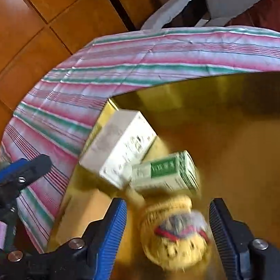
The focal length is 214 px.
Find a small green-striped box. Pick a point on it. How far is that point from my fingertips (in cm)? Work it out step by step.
Where the fingertips would meet: at (168, 204), depth ≈ 12.9 cm
Small green-striped box: at (166, 172), depth ≈ 23.3 cm
Forward = object depth - fingertip depth = 23.3 - 12.9 = 10.4 cm
Right of the fingertips ≈ -0.1 cm
Down from the fingertips ≈ -0.7 cm
Total distance = √(forward² + right² + down²) = √(10.4² + (-0.1)² + (-0.7)²) = 10.4 cm
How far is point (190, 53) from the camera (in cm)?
40.1
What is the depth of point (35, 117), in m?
0.571
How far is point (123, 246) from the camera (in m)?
0.237
